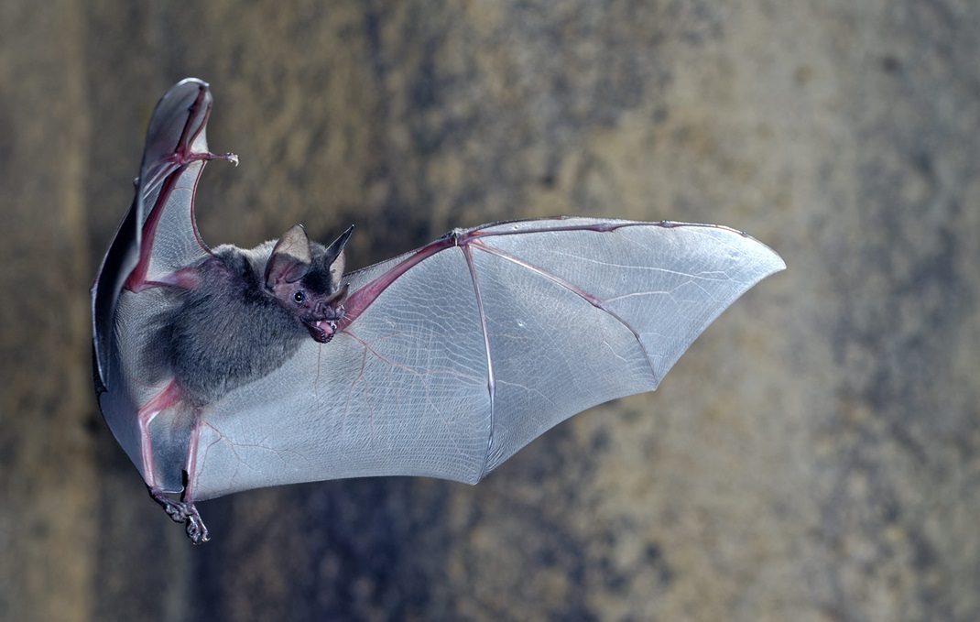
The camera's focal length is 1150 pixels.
So how far away from us is the bat at (375, 334) in this picture in mm?
Answer:
334 mm
What's the depth of the spot at pixel (811, 393) in this frame in mm?
Answer:
432 mm
closest to cam between the spot at pixel (144, 431) and the spot at pixel (695, 170)?
Answer:
the spot at pixel (144, 431)
So how far away from us is the spot at pixel (741, 334) in this picture in mm?
Answer:
434 mm
What's the spatial distance between the bat at (375, 334) and the spot at pixel (144, 431) in mm?
Answer:
70 mm
Any idea how far the spot at pixel (695, 170) is from the spot at pixel (741, 334) in mm?
Answer:
64 mm
